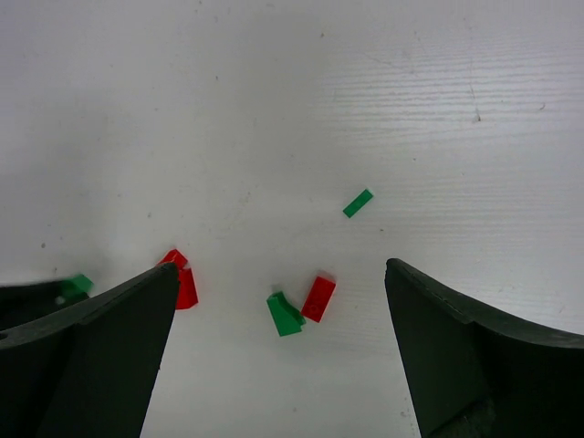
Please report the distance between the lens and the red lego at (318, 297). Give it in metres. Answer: The camera is 0.272 m from the red lego at (318, 297).
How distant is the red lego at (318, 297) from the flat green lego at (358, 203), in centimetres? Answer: It comes to 7.7 cm.
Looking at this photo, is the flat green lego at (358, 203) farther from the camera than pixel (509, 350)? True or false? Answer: True.
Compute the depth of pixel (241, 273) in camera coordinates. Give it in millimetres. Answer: About 299 mm from the camera.
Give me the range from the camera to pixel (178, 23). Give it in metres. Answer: Pixel (178, 23) sits about 0.284 m away.
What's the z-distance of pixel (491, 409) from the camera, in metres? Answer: Pixel (491, 409) sits about 0.070 m away.
